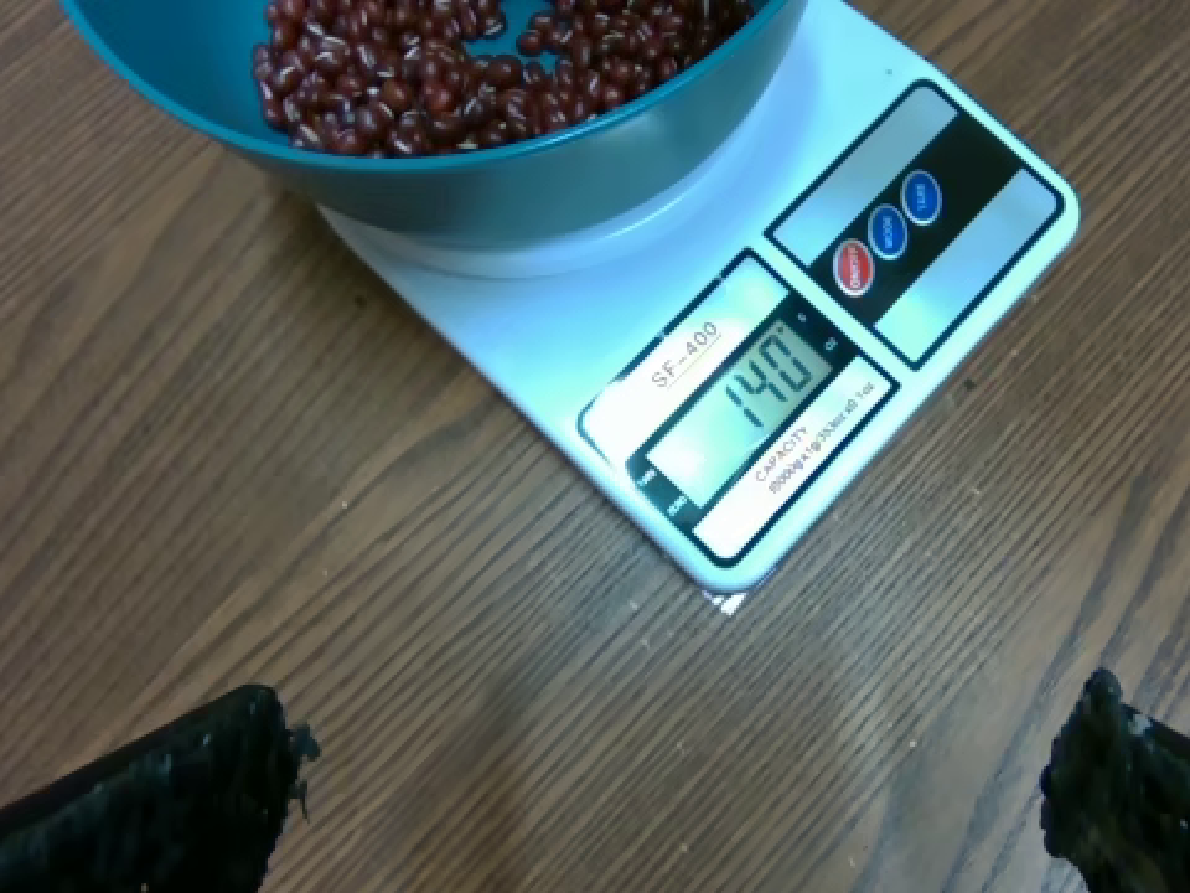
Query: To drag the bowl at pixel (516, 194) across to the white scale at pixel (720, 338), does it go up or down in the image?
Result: Down.
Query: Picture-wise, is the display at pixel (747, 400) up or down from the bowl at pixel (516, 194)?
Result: Down.
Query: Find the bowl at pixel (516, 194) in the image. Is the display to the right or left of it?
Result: Right.
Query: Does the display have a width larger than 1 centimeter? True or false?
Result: True.
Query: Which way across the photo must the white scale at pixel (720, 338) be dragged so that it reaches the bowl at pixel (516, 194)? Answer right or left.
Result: Left.
